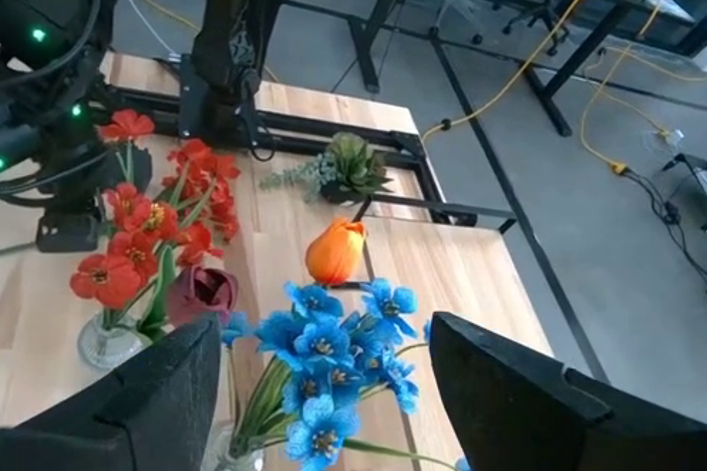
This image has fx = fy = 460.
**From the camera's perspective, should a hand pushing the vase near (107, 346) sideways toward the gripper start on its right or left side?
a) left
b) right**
a

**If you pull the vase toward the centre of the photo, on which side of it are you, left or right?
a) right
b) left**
a

